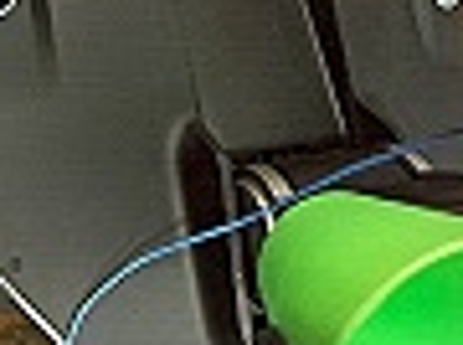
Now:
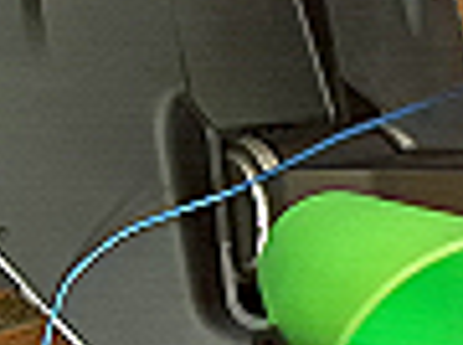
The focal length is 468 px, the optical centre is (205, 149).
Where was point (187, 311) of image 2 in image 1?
[200, 340]
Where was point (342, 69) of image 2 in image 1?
[353, 89]
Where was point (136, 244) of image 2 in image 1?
[148, 275]
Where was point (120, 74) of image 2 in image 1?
[132, 103]
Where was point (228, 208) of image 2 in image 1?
[241, 240]
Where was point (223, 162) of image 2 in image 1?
[234, 189]
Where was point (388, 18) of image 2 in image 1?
[400, 36]
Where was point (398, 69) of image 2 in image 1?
[412, 88]
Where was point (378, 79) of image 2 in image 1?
[391, 99]
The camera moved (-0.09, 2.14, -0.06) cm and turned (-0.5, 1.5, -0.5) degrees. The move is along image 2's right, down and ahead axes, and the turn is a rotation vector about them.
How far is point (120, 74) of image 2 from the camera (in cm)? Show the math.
Same point in image 1: (132, 103)
Lens distortion: small
Without the rotation = (132, 103) rotated by (0.5, -1.5, 0.5) degrees = (120, 98)
Shift in y = 98 - 74 = 24 px
Pixels from centre = 98 - 149 = -51 px
Depth = (focal length * move down - pixels from centre * move ahead) / shift = (468 * 2.14 - (-51) * (-0.06)) / 24 = (1001.52 - 3.06) / 24 = 998.46 / 24 = 41.6 cm
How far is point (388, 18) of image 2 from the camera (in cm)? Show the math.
Same point in image 1: (400, 36)
Lens distortion: small
Without the rotation = (400, 36) rotated by (0.5, -1.5, 0.5) degrees = (387, 35)
Shift in y = 35 - 18 = 17 px
Pixels from centre = 35 - 149 = -114 px
Depth = (focal length * move down - pixels from centre * move ahead) / shift = (468 * 2.14 - (-114) * (-0.06)) / 17 = (1001.52 - 6.84) / 17 = 994.68 / 17 = 58.5 cm
